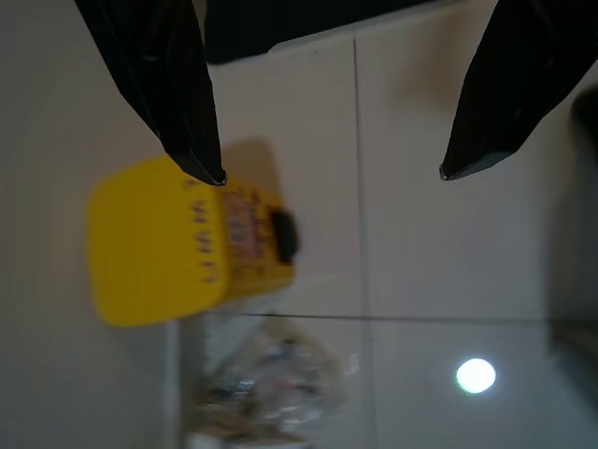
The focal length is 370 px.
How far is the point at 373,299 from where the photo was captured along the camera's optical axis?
64.7cm

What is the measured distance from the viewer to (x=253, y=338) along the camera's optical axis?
28.84 inches

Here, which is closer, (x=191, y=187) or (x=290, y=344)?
(x=191, y=187)

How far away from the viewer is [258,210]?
2.038ft

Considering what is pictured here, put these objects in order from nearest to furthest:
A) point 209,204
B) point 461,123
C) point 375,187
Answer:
point 461,123
point 209,204
point 375,187

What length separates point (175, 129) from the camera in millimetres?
80

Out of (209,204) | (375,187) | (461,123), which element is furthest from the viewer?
(375,187)

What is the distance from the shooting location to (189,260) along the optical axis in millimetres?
478

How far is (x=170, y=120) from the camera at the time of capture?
0.078 meters

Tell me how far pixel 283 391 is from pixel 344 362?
0.118 meters

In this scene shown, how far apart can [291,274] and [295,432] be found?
273 mm

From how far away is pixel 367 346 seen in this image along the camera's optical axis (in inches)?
25.27

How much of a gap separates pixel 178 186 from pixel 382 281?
0.371 m

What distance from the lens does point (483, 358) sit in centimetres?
58.2

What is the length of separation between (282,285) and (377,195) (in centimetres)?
23.5

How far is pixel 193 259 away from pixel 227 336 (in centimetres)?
33.1

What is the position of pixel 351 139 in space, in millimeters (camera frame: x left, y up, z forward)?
(-95, 170, 689)

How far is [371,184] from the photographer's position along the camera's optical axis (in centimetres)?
66.6

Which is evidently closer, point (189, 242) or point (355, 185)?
point (189, 242)

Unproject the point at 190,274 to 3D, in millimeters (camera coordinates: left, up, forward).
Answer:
(142, -56, 476)

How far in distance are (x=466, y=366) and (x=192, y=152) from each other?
2.054 feet

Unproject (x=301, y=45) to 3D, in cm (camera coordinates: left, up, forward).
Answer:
(-0.2, 38.4, 76.2)

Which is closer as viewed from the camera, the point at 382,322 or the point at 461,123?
the point at 461,123
